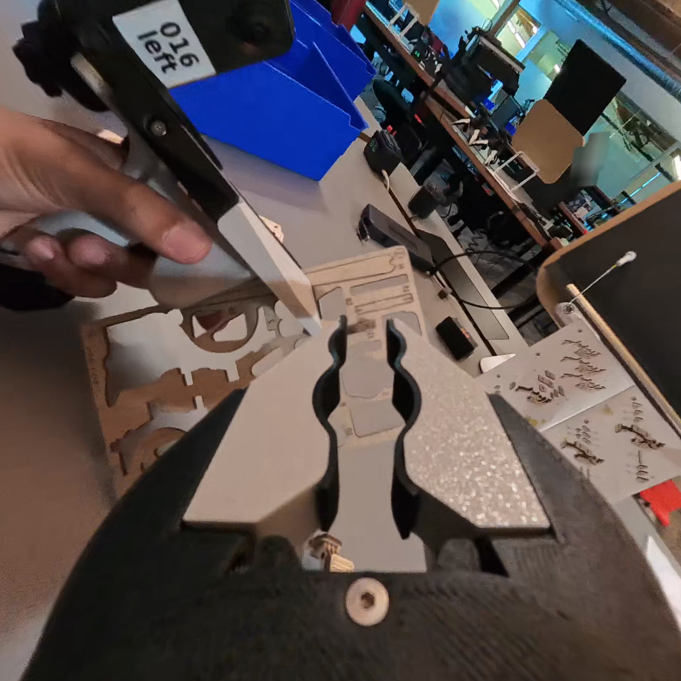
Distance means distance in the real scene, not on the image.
[INFO] Euclidean distance the point at (504, 331) to the point at (328, 366): 24.3 inches
[INFO] Euclidean distance the point at (285, 260) to the point at (151, 440): 4.2 inches
[INFO] Euclidean distance the point at (403, 222) to the point at (496, 158): 65.1 inches
[INFO] the point at (151, 440) camera distance: 7.1 inches
[INFO] depth at the point at (328, 366): 4.1 inches
[INFO] camera depth of the point at (504, 331): 25.1 inches
[INFO] closer one (the point at (403, 222), the point at (285, 260)): the point at (285, 260)
